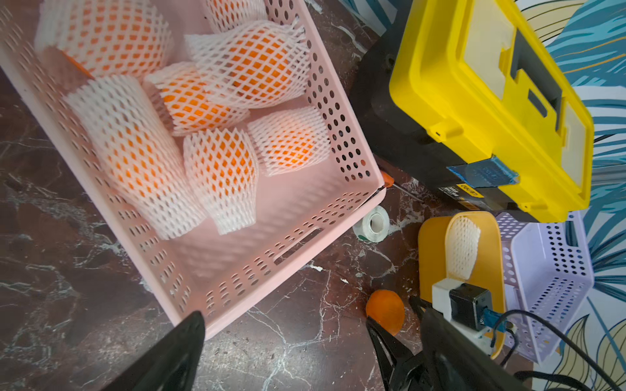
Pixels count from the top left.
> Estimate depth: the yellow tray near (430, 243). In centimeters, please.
37.9 cm
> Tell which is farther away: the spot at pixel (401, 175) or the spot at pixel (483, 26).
the spot at pixel (401, 175)
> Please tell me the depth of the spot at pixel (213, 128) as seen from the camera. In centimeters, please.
23.7 cm
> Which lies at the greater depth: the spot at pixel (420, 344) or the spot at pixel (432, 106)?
the spot at pixel (420, 344)
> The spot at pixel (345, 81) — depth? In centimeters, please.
36.3 cm
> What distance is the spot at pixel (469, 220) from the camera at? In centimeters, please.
41.2 cm
